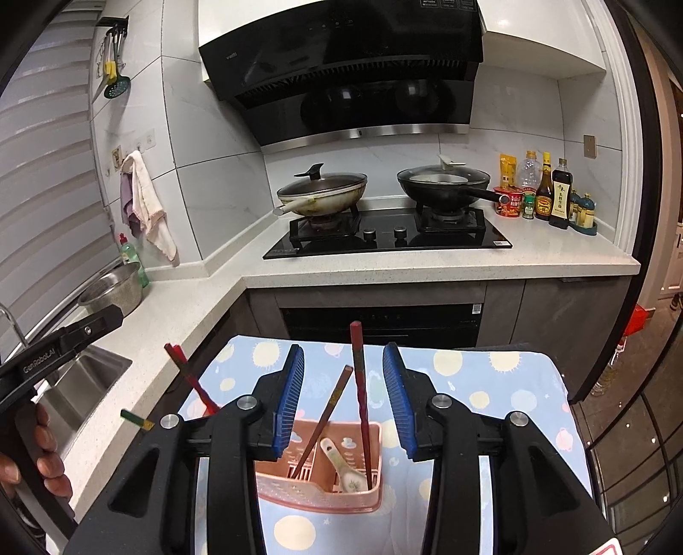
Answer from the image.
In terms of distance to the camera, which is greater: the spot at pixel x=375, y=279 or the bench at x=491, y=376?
The spot at pixel x=375, y=279 is deeper.
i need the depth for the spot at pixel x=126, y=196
Somewhere near 59.7 centimeters.
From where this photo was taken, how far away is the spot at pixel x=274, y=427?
About 6.8 centimeters from the camera.
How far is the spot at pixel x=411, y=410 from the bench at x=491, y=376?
Roughly 39.4 centimeters in a straight line.
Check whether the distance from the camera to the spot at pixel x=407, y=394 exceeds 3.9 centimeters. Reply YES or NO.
YES
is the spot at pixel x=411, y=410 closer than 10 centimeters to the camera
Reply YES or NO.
YES
